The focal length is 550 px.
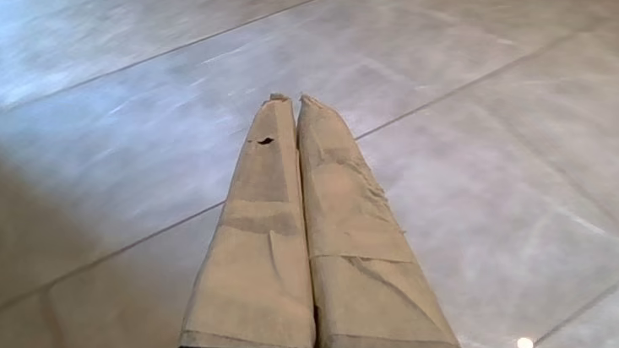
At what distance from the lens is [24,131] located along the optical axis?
0.92 m

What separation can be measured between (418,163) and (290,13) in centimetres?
45.1

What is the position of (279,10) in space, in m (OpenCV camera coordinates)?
(-0.070, -0.356, 1.178)

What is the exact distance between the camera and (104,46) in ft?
3.49

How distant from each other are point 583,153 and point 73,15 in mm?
1029

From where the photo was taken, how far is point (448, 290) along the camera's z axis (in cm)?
82.3

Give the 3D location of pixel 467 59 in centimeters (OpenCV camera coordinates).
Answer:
(30.9, -23.0, 112.9)

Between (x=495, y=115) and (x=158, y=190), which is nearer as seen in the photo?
(x=158, y=190)

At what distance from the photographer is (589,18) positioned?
4.065 ft

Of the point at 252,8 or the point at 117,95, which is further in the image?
the point at 252,8

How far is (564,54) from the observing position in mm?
1159

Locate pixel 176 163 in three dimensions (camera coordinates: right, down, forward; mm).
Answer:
(-226, -18, 906)

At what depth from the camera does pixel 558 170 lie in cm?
97.7

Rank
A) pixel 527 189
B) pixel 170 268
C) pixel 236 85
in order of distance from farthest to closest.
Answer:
pixel 236 85, pixel 527 189, pixel 170 268

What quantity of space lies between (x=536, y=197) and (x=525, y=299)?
18.9cm

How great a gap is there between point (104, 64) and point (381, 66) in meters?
0.55

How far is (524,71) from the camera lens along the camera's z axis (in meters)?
1.12

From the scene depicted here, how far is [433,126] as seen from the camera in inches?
39.79

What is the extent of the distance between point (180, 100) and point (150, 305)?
39.6 cm

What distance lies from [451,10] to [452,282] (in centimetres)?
65.2

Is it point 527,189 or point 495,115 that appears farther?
point 495,115

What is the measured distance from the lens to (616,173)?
984 mm

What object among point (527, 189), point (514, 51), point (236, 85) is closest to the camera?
point (527, 189)
